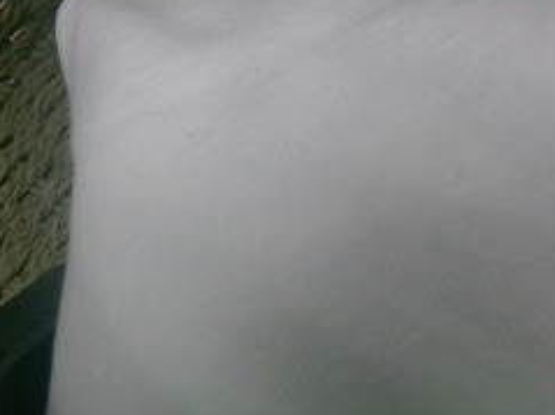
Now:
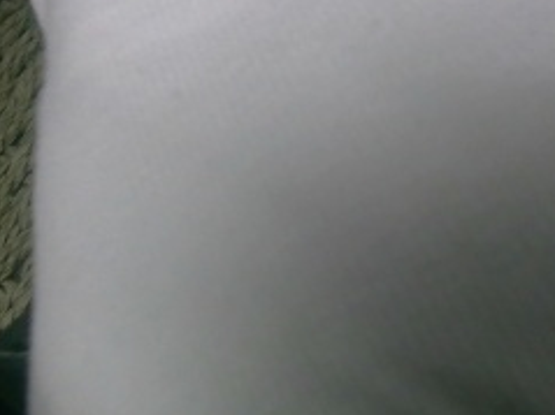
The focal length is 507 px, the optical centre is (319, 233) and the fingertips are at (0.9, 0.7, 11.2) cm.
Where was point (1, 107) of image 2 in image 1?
[32, 144]
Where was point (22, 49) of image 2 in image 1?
[50, 93]
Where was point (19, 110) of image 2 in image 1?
[49, 146]
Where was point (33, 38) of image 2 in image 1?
[60, 84]
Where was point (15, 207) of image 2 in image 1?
[45, 233]
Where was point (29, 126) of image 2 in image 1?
[57, 161]
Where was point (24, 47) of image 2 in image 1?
[52, 91]
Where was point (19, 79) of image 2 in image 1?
[48, 119]
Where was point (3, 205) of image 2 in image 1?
[34, 231]
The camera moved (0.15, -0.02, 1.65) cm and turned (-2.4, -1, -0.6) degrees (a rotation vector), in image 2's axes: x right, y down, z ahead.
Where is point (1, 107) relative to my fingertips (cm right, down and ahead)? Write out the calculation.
Match in image 1: (32, 144)
Lens distortion: small
Without the rotation = (32, 144) rotated by (2.4, 1, 0.6) degrees = (42, 120)
Parallax in x = 42 - 1 = 41 px
Pixels from centre = 42 - 319 = -277 px
Depth = (focal length · move right - pixels from centre · move ahead) / parallax = (507 · 0.15 - (-277) · 1.65) / 41 = (76.05 - (-457.05)) / 41 = 533.1 / 41 = 13.0 cm
Right of the camera ≈ -8.3 cm
Down from the camera ≈ -3.3 cm
Offset = (right, down, depth) - fingertips = (-8.3, -3.3, 13.0) - (0.9, 0.7, 11.2) = (-9.2, -4.0, 1.8) cm
Between the fingers? no
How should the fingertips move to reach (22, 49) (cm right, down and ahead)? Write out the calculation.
Match in image 1: (50, 93)
Lens distortion: small
Without the rotation = (50, 93) rotated by (2.4, 1, 0.6) degrees = (60, 68)
Parallax in x = 60 - 22 = 38 px
Pixels from centre = 60 - 319 = -259 px
Depth = (focal length · move right - pixels from centre · move ahead) / parallax = (507 · 0.15 - (-259) · 1.65) / 38 = (76.05 - (-427.35)) / 38 = 503.4 / 38 = 13.2 cm
Right of the camera = (x - centre x) · depth / focal length = (22 - 319) · 13.2 / 507 = -7.7 cm
Down from the camera = (y - centre y) · depth / focal length = (49 - 233) · 13.2 / 507 = -4.8 cm
Offset = (right, down, depth) - fingertips = (-7.7, -4.8, 13.2) - (0.9, 0.7, 11.2) = (-8.6, -5.5, 2.0) cm
Between the fingers? no
